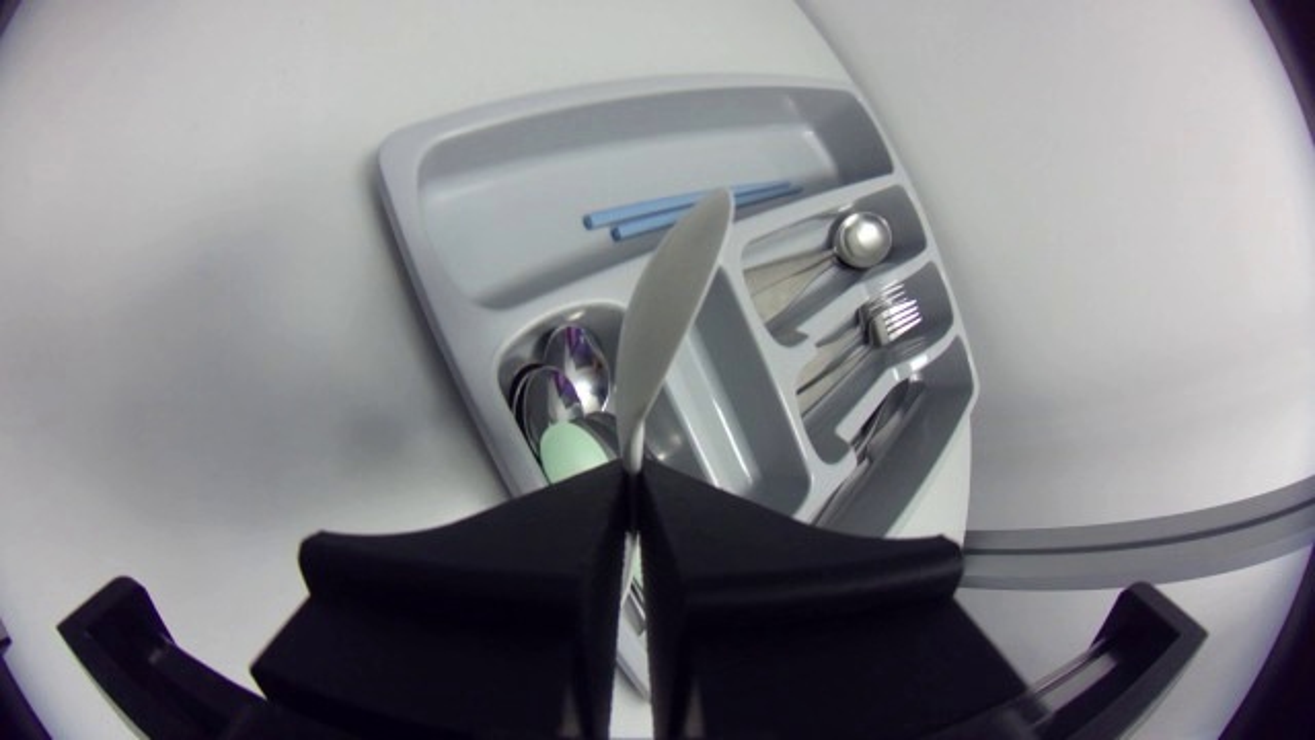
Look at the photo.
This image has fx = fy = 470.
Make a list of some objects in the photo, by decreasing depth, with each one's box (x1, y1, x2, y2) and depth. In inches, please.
- silver metal fork: [797, 282, 923, 413]; 13.1 in
- silver metal spoon: [746, 212, 894, 321]; 12.7 in
- blue chopstick: [610, 183, 801, 240]; 9.1 in
- blue chopstick: [584, 181, 789, 230]; 8.7 in
- gray cutlery tray: [378, 76, 976, 534]; 7.6 in
- silver metal spoon: [542, 323, 612, 413]; 6.9 in
- silver metal spoon: [514, 366, 586, 456]; 6.7 in

